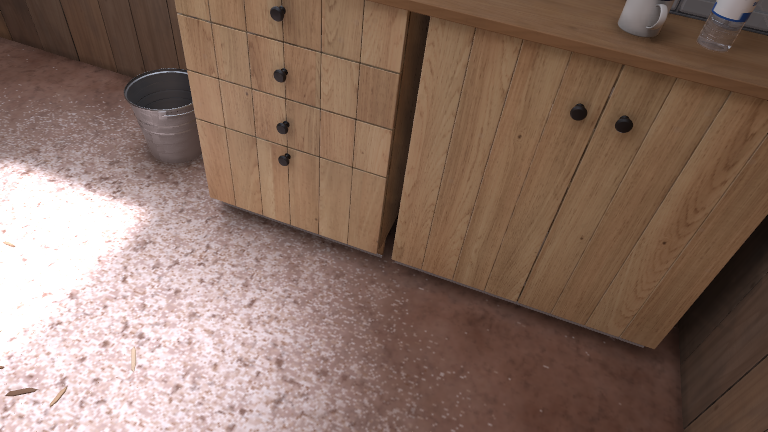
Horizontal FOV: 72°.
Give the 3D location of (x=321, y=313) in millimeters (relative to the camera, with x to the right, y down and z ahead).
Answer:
(-186, 290, 1590)

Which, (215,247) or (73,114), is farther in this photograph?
(73,114)

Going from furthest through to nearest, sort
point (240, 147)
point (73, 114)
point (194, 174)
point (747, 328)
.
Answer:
1. point (73, 114)
2. point (194, 174)
3. point (240, 147)
4. point (747, 328)

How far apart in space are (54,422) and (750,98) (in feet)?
5.498

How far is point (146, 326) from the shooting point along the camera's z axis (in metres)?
1.503

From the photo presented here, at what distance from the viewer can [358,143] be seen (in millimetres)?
1404

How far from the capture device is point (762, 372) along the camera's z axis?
116.7 cm

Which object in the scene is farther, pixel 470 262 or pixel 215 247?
pixel 215 247

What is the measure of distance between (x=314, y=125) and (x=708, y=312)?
121.8 cm

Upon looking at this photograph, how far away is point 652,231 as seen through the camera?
1.263 m

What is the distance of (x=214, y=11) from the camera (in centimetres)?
129.6

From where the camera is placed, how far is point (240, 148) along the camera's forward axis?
5.164ft

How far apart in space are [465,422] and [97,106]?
6.231 feet

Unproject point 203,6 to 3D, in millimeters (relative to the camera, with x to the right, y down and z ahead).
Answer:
(-438, -509, 1298)

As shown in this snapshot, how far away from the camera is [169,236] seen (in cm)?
174.7

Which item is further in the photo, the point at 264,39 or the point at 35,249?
the point at 35,249

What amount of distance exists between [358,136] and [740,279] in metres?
1.062

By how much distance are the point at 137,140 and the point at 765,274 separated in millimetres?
2084

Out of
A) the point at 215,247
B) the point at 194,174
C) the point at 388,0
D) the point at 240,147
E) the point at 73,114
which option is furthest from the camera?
the point at 73,114

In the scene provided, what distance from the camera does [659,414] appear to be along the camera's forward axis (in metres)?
1.461

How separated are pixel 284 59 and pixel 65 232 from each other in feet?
3.214

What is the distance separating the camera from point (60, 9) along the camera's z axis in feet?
7.448

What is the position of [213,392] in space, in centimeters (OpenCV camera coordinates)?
(-44.2, 45.8, 138.5)
